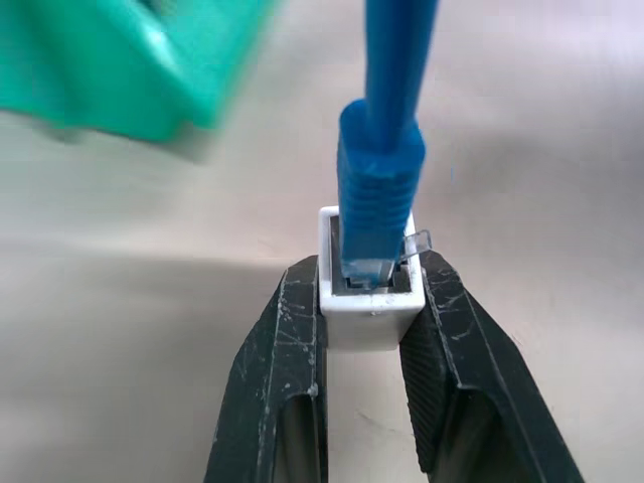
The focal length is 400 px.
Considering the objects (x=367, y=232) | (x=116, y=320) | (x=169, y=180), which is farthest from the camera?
(x=169, y=180)

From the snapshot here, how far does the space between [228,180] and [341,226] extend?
9.0 centimetres

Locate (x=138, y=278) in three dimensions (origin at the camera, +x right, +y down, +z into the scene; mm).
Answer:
(-54, 10, 117)

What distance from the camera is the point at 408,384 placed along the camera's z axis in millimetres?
78

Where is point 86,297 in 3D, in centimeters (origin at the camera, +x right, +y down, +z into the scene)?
(-6.7, 1.6, 11.3)

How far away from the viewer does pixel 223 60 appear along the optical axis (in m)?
0.133

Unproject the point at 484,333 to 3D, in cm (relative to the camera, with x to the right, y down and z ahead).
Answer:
(2.7, 1.5, 6.6)

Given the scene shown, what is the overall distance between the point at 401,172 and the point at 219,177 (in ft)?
0.331

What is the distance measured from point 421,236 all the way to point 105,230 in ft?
0.333

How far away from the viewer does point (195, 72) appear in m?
0.119

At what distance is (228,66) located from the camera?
0.135 m

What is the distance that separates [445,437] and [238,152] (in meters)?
0.118

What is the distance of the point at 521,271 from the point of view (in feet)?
0.421

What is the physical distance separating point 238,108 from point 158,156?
0.039 m

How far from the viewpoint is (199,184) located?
0.139 meters

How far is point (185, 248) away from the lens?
4.91 inches

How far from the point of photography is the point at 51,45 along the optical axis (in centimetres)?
11.0

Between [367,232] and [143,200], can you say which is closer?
[367,232]

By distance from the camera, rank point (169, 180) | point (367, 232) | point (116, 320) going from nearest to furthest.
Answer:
point (367, 232)
point (116, 320)
point (169, 180)

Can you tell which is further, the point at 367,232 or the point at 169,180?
the point at 169,180

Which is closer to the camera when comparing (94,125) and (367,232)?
(367,232)

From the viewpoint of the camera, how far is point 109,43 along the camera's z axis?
0.106 m

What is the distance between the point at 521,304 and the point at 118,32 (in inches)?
5.42
